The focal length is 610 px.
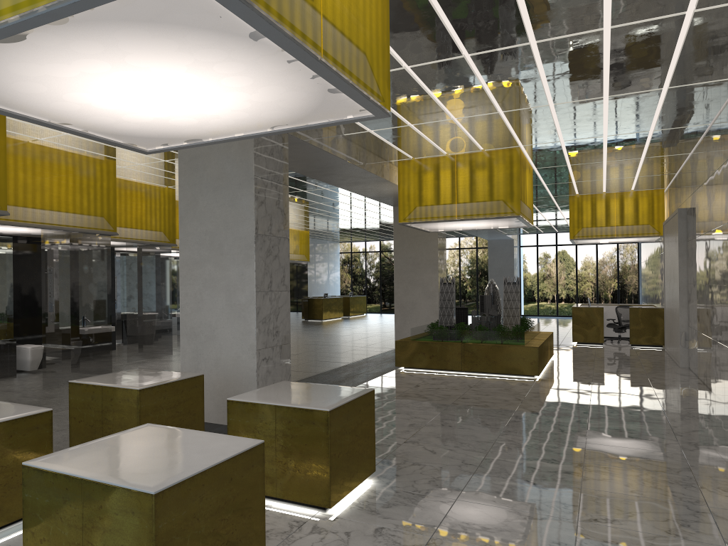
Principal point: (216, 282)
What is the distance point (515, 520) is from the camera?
635 cm

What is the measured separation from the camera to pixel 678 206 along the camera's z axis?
1911 cm

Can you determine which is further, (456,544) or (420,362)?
(420,362)

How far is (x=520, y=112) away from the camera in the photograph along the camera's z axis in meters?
12.2

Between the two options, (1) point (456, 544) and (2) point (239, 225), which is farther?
(2) point (239, 225)

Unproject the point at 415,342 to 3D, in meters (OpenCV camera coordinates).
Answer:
(5.59, 1.69, 17.06)

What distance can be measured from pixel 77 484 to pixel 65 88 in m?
3.16

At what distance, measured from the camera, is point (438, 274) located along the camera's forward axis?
72.4 feet

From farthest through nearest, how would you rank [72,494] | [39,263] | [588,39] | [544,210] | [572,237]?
[544,210] > [572,237] > [39,263] > [588,39] > [72,494]

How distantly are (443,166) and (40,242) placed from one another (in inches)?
461

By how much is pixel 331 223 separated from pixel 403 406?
23.3 m

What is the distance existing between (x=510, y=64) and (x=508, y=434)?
5918 mm

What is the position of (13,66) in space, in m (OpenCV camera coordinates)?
(-1.52, -1.62, 4.55)

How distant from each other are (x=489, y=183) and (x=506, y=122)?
282 centimetres

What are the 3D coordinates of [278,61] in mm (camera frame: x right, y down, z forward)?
(464, -1637, 4498)

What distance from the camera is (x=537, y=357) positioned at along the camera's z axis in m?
15.4

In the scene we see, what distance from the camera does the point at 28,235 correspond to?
1749 cm

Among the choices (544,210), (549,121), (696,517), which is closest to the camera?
(696,517)

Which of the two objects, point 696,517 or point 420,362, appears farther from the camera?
point 420,362

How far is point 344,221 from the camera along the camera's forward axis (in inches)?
1318

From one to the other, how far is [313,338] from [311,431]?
2141 centimetres

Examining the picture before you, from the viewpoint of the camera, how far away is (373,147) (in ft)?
50.0

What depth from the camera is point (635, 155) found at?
16.4 metres
